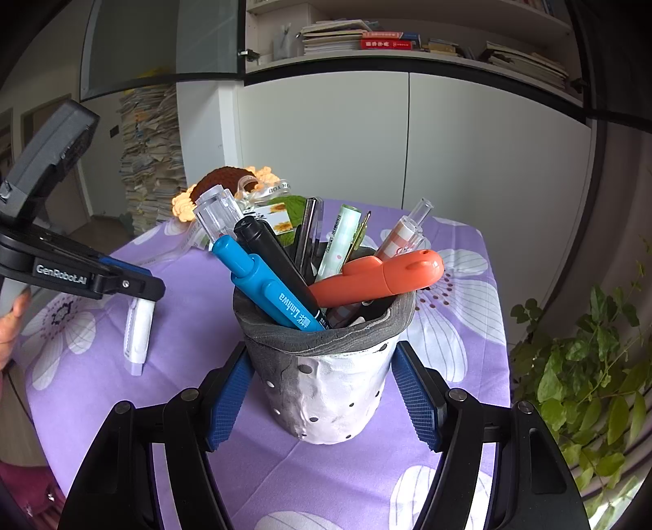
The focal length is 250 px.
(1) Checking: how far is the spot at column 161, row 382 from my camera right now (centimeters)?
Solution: 16
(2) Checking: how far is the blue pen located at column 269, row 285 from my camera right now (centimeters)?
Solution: 7
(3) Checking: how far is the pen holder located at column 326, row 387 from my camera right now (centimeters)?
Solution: 9
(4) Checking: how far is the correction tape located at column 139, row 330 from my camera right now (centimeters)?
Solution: 16
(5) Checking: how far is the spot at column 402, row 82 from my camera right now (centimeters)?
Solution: 44
